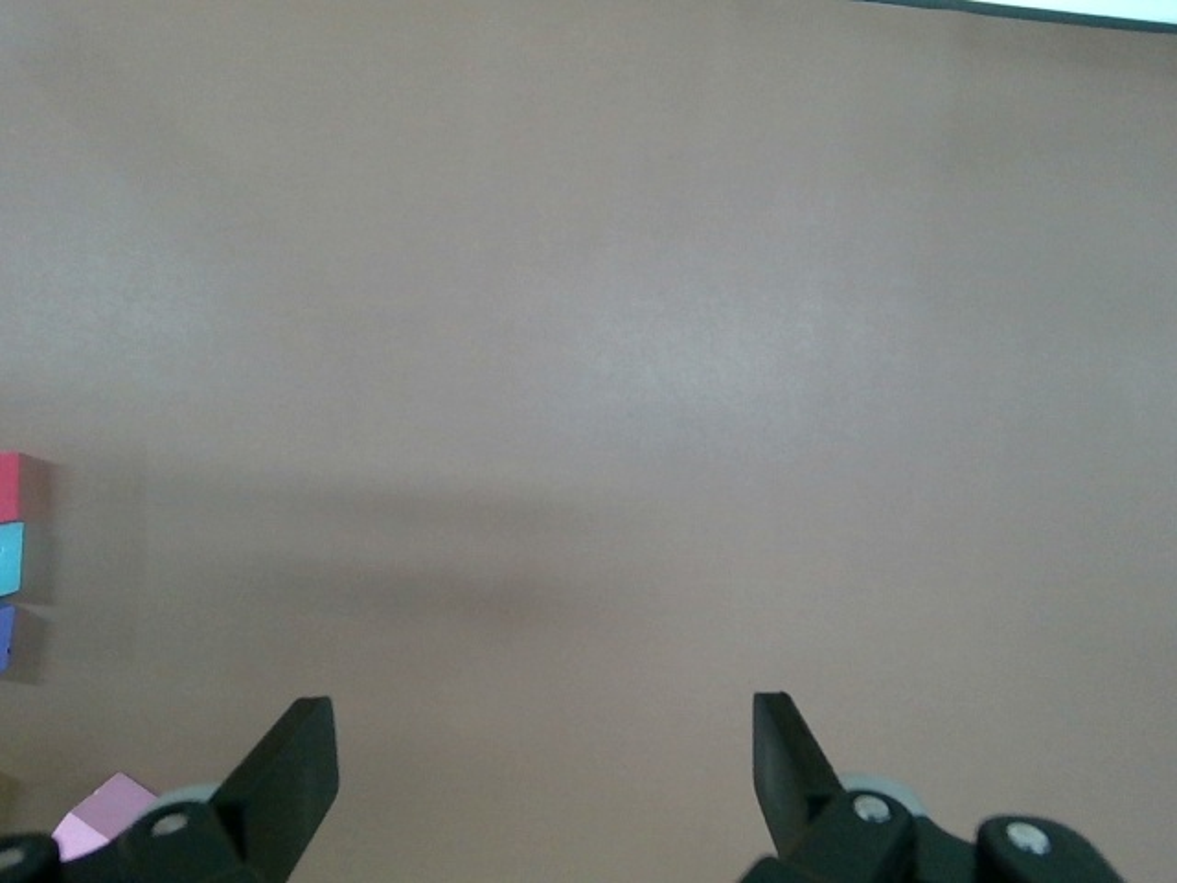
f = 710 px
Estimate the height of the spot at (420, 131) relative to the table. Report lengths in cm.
0.0
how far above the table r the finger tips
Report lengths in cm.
45.7
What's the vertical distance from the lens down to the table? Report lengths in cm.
61.8
